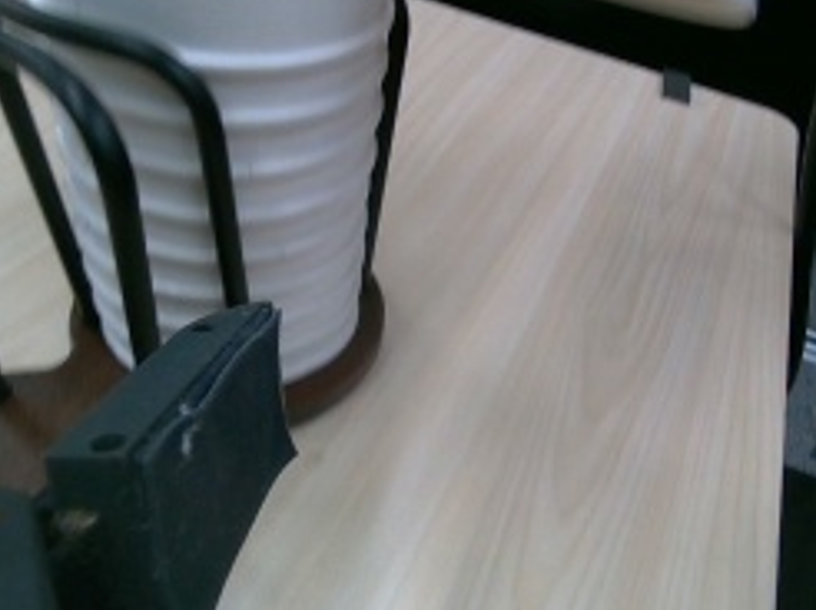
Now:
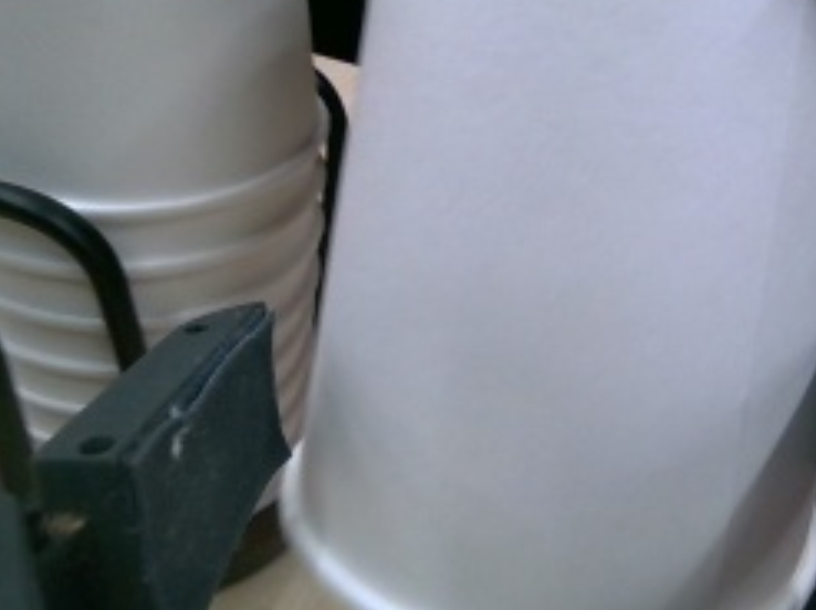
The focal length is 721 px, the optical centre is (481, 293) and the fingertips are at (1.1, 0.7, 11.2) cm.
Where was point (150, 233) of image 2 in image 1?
[248, 88]
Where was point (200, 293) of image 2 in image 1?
[282, 151]
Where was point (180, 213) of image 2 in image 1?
[274, 71]
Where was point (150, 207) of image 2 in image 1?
[249, 64]
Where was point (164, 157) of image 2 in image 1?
[263, 18]
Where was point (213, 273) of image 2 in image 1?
[295, 133]
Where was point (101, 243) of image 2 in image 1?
[206, 96]
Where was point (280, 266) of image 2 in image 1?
[348, 130]
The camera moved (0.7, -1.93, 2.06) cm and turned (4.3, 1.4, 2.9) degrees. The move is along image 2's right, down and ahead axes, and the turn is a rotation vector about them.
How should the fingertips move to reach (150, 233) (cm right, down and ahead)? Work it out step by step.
Same point in image 1: (248, 88)
Lens distortion: small
Without the rotation = (248, 88) rotated by (-4.3, -1.4, -2.9) degrees = (224, 156)
Parallax in y = 156 − 233 = -77 px
Pixels from centre = 156 − 293 = -137 px
Depth = (focal length × move down − pixels from centre × move ahead) / parallax = (721 × (-1.93) − (-137) × 2.06) / (-77) = (-1391.53 − (-282.22)) / (-77) = -1109.31 / (-77) = 14.4 cm
Right of the camera = (x − centre x) × depth / focal length = (150 − 481) × 14.4 / 721 = -6.6 cm
Down from the camera = (y − centre y) × depth / focal length = (233 − 293) × 14.4 / 721 = -1.2 cm
From the fingertips = (right, down, depth) − fingertips = (-6.6, -1.2, 14.4) − (1.1, 0.7, 11.2) = (-7.7, -1.9, 3.2) cm
Between the fingers? no
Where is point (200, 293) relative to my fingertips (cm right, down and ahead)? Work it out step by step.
Same point in image 1: (282, 151)
Lens distortion: small
Without the rotation = (282, 151) rotated by (-4.3, -1.4, -2.9) degrees = (260, 216)
Parallax in y = 216 − 293 = -77 px
Pixels from centre = 216 − 293 = -77 px
Depth = (focal length × move down − pixels from centre × move ahead) / parallax = (721 × (-1.93) − (-77) × 2.06) / (-77) = (-1391.53 − (-158.62)) / (-77) = -1232.91 / (-77) = 16.0 cm
Right of the camera = (x − centre x) × depth / focal length = (200 − 481) × 16.0 / 721 = -6.2 cm
Down from the camera = (y − centre y) × depth / focal length = (293 − 293) × 16.0 / 721 = 0.0 cm
From the fingertips = (right, down, depth) − fingertips = (-6.2, 0.0, 16.0) − (1.1, 0.7, 11.2) = (-7.3, -0.7, 4.8) cm
Between the fingers? no
